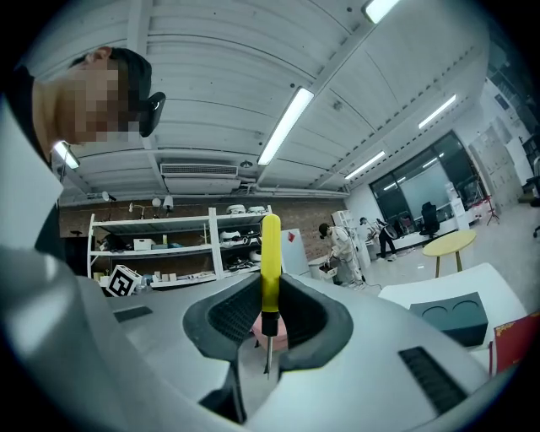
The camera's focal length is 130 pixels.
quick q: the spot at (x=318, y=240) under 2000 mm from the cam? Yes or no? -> no
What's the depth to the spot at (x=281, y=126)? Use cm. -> Close to 139.4 cm.
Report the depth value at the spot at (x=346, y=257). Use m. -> Close to 2.226 m.
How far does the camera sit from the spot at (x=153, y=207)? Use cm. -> Depth: 203.3 cm.
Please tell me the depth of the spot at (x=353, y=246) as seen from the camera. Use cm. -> Looks like 221.0 cm.
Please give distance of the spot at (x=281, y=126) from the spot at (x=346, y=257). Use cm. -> approx 251.4 cm
